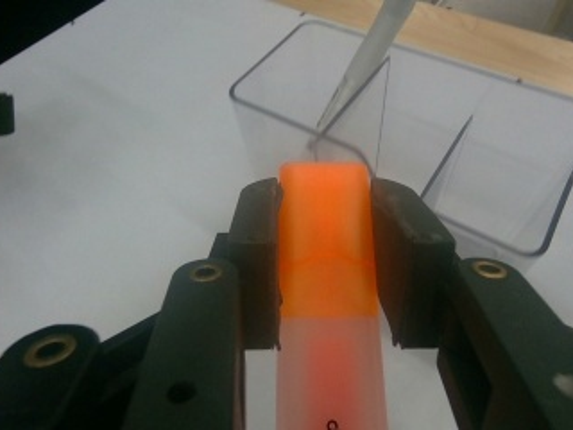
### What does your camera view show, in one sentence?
It shows a dark two-fingered gripper grasping an orange-ended object in front of a clear, divided plastic container on a white surface.

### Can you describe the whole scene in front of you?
My dark gripper fingers are holding an object with a bright orange end and a paler, translucent section below it. Beyond it, a clear plastic container with dividers sits on a white surface, with a pale, slender object leaning in it. A strip of light wood runs along the far edge.

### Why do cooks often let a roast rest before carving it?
Resting helps the meat keep more of its juices when it is cut.

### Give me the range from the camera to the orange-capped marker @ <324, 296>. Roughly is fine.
About 3 inches

